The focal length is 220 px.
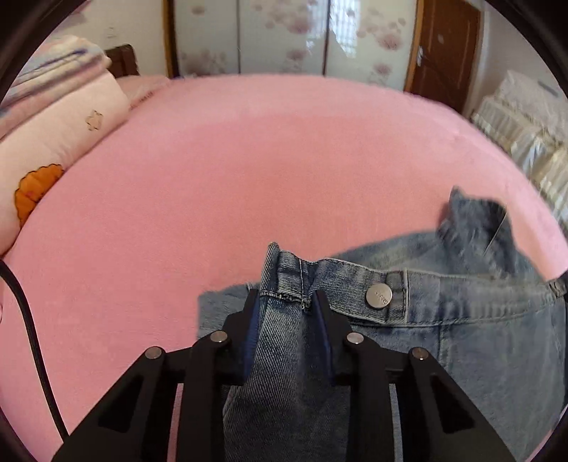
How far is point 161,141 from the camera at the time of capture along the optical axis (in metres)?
0.354

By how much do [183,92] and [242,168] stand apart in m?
0.793

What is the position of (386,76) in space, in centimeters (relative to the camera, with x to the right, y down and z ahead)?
(85.9, -136.5, 127.7)

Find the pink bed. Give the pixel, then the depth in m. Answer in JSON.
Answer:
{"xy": [248, 160], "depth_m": 0.292}

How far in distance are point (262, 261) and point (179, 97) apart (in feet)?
2.744

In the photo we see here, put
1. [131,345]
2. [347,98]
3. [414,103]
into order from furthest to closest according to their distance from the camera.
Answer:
[414,103]
[347,98]
[131,345]

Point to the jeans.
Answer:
(461,341)

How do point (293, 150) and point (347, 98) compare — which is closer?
point (293, 150)

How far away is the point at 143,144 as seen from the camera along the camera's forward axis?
35.6 cm

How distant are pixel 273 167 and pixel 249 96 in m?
0.457

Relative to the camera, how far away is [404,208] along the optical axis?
0.773 feet

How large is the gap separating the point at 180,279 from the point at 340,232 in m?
0.154

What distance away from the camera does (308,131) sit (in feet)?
1.194

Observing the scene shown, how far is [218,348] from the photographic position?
0.234ft

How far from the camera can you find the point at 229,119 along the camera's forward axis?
1.353ft

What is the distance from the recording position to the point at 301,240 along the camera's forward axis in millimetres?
201

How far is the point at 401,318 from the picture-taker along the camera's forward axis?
12.7 cm

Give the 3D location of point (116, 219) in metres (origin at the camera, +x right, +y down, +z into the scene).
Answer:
(-0.210, -0.027, 0.216)

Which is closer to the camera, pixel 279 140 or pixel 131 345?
pixel 131 345
